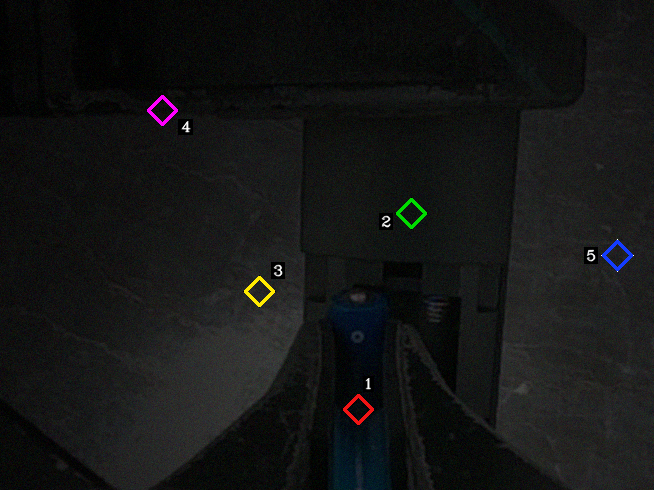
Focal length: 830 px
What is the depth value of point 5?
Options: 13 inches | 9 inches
13 inches
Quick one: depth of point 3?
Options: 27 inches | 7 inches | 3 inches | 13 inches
13 inches
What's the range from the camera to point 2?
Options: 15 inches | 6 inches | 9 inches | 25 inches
6 inches
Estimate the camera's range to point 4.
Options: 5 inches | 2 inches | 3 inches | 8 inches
5 inches
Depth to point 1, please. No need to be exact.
5 inches.
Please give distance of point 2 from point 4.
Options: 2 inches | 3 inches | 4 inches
2 inches
